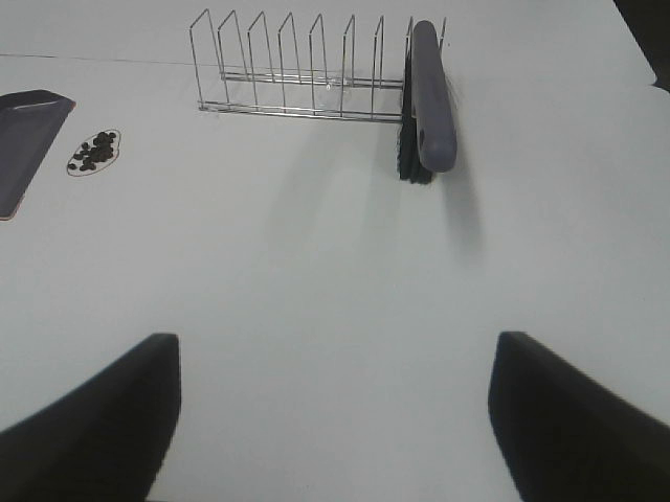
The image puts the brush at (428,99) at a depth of 44 cm.
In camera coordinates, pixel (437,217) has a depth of 53 cm.
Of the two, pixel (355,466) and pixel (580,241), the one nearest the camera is pixel (355,466).
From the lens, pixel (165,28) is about 84 cm away.
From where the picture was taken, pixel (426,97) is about 44 cm away.
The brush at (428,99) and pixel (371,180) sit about 15 cm from each other.
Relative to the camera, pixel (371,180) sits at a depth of 57 cm.
